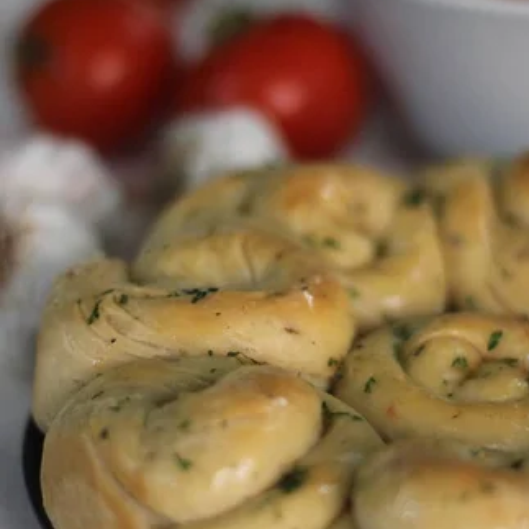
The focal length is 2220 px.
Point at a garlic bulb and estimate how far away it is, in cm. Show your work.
Position in the image: (218, 144)
Opposite edges: (162, 156), (279, 133)
Size in pixels = sqrt((279 - 162)^2 + (156 - 133)^2) = 119 px
Actual size ≈ 3.7 cm
Distance = focal length * actual size / size in pixels = 2220 * 3.7 / 119 = 69.0 cm
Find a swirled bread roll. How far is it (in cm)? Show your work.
Position in the image: (203, 488)
Opposite edges: (43, 456), (334, 515)
Size in pixels = sqrt((334 - 43)^2 + (515 - 456)^2) = 297 px
Actual size ≈ 6.7 cm
Distance = focal length * actual size / size in pixels = 2220 * 6.7 / 297 = 50.1 cm
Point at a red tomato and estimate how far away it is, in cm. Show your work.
Position in the image: (287, 81)
Opposite edges: (192, 67), (364, 95)
Size in pixels = sqrt((364 - 192)^2 + (95 - 67)^2) = 174 px
Actual size ≈ 5.8 cm
Distance = focal length * actual size / size in pixels = 2220 * 5.8 / 174 = 74.0 cm
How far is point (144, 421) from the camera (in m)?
0.510
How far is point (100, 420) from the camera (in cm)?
51.5
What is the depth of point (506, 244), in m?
0.589
